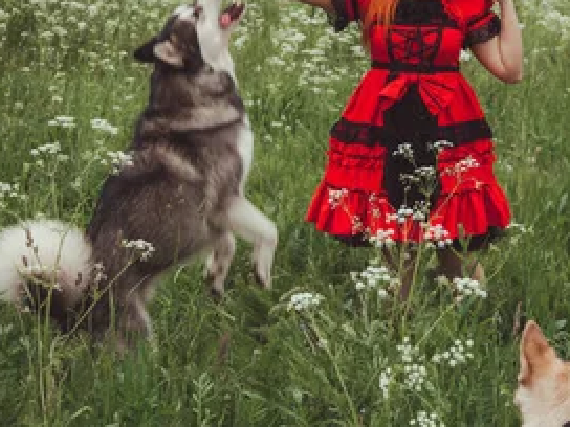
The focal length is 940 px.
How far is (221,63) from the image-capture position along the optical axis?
154 inches

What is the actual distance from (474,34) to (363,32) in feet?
1.56

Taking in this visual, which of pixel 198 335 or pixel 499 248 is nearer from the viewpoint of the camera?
pixel 198 335

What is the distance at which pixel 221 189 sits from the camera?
379 cm

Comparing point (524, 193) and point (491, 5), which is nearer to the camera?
point (491, 5)

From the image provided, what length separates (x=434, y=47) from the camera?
378cm

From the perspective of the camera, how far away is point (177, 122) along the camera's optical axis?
381cm

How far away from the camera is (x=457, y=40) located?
378 cm

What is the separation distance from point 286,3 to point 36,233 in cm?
582

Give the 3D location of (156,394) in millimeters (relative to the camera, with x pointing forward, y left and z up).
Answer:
(2822, 368, -521)

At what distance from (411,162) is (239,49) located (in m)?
3.71

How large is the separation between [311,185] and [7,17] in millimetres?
3288

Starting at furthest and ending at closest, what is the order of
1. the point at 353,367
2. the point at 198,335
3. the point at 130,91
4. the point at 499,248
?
the point at 130,91
the point at 499,248
the point at 198,335
the point at 353,367

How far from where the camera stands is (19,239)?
324cm

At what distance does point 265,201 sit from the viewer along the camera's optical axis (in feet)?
15.9

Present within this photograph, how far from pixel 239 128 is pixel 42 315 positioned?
1.08 meters

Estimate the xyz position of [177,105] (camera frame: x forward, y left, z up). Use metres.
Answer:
(3.82, 0.43, 0.44)

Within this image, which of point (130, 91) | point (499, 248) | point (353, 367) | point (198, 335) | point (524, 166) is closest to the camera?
point (353, 367)

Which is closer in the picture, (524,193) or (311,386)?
(311,386)

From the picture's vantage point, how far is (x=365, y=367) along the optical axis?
306cm

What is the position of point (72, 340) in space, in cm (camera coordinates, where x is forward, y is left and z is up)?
(337, 72, -43)

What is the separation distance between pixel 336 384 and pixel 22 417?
980 mm

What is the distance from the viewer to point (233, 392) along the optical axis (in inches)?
124
